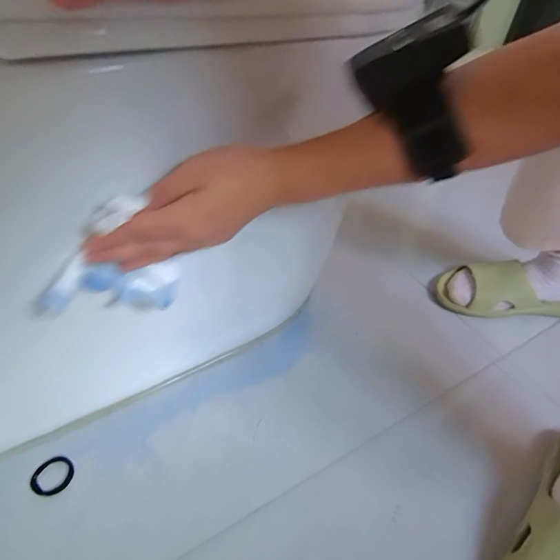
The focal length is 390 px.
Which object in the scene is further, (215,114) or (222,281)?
(222,281)

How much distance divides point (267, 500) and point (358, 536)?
9.8cm

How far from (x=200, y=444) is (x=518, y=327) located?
0.50 meters

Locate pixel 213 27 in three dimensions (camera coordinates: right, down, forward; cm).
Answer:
(-4.2, -16.1, 25.0)

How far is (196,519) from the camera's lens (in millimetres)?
399

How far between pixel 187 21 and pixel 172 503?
42.8cm

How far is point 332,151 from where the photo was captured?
271 millimetres

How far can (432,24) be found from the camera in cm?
23.2

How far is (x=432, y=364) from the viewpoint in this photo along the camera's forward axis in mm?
565

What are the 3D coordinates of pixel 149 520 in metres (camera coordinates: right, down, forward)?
(-0.131, 0.241, 0.395)

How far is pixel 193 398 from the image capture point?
489mm

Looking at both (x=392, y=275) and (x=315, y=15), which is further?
(x=392, y=275)

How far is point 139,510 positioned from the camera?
15.76 inches

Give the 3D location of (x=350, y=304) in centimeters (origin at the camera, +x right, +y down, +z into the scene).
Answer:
(11.4, 4.0, 64.1)

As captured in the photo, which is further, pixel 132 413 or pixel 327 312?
pixel 327 312

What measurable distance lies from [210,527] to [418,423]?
0.883ft

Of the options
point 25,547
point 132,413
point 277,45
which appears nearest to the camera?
point 277,45

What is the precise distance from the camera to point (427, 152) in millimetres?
256

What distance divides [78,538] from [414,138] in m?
0.46

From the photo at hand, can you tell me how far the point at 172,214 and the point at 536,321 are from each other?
59.0 centimetres

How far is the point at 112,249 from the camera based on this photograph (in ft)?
0.99

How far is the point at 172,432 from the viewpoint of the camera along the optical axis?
458 millimetres

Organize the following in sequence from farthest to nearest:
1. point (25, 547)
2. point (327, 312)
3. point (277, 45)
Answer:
point (327, 312)
point (25, 547)
point (277, 45)
